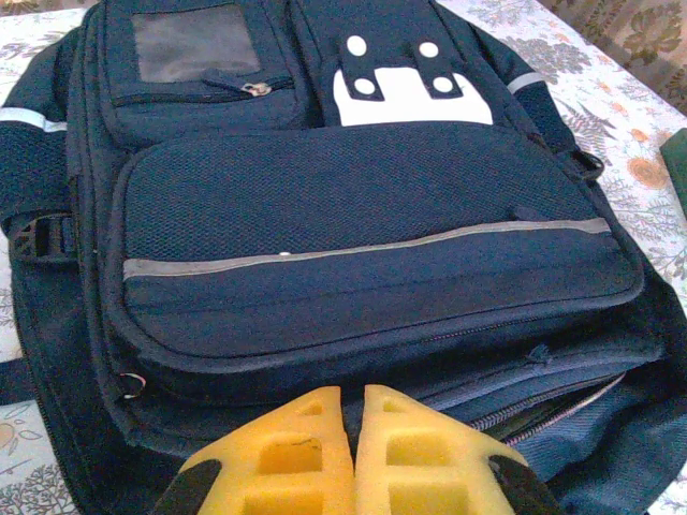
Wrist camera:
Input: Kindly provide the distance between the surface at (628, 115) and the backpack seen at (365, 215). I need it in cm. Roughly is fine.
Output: 42 cm
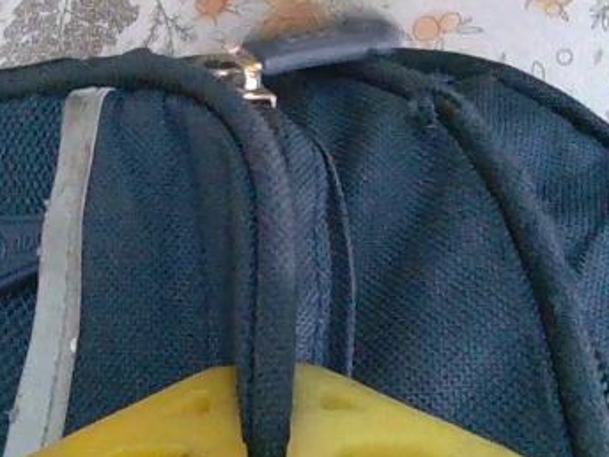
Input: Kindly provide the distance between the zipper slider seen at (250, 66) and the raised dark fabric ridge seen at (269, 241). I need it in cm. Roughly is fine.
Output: 4 cm
